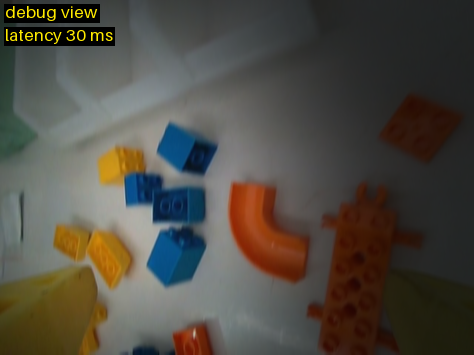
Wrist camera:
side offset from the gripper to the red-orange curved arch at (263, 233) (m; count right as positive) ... 0.018
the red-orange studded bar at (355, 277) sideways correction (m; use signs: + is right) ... 0.072
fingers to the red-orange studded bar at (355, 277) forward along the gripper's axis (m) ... 0.063
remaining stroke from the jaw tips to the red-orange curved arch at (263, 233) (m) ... 0.108
